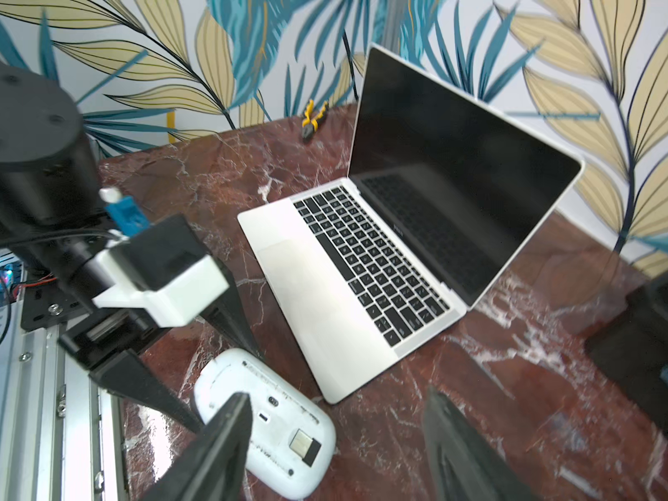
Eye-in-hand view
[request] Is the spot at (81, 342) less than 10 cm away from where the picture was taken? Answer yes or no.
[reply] No
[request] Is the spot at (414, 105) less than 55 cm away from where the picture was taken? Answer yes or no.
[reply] Yes
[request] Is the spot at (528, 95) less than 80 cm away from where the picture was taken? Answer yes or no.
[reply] Yes
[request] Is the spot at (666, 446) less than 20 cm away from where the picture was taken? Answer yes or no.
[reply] No
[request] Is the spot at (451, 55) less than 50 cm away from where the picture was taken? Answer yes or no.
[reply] No
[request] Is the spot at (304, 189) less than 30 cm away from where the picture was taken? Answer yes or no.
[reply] No
